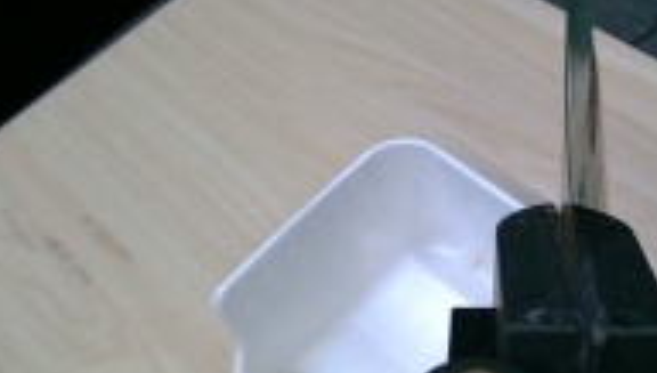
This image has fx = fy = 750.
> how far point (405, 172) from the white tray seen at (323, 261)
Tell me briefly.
About 0.060 m, straight-line.
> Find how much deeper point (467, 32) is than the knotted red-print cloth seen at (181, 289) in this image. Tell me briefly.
I don't see the knotted red-print cloth anywhere in the frame.
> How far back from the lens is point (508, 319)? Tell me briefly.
About 0.077 m from the camera.
